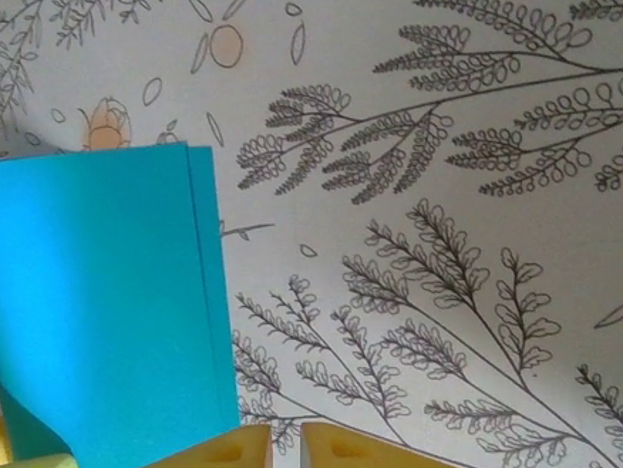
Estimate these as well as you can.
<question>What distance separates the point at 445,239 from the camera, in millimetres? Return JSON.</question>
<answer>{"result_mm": 107}</answer>
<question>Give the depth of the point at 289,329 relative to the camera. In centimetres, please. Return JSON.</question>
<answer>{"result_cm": 13.0}</answer>
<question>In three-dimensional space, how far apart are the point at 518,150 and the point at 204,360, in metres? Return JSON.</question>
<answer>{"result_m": 0.097}</answer>
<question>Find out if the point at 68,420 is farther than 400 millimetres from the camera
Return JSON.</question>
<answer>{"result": false}</answer>
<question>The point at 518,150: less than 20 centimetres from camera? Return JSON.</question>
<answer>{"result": true}</answer>
